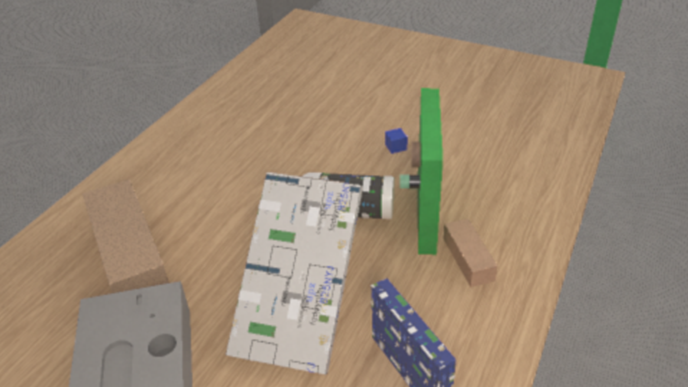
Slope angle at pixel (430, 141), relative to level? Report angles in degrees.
1
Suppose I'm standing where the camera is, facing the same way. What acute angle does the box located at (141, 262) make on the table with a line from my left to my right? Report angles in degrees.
64
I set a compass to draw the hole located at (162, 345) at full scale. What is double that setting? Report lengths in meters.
0.034
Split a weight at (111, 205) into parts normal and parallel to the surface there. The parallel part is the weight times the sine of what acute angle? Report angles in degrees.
0
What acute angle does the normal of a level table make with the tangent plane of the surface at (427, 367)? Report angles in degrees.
1
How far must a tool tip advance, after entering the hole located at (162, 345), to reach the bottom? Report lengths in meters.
0.028
